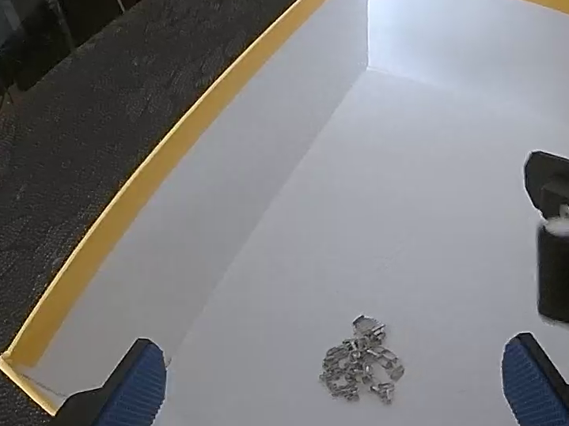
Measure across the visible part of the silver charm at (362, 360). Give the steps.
Actual size: about 3.8 cm
Endpoints: (330, 347), (399, 377)
Size in pixels = sqrt((399 - 330)^2 + (377 - 347)^2) = 75 px
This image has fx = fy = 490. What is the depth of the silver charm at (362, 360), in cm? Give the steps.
Distance from the camera = focal length * actual size / size in pixels = 490 * 3.8 / 75 = 24.8 cm
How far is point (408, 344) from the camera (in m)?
0.237
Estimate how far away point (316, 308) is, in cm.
25.0
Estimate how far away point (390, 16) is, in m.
0.319
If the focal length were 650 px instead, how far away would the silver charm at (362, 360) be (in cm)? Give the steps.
Distance from the camera = focal length * actual size / size in pixels = 650 * 3.8 / 75 = 32.9 cm
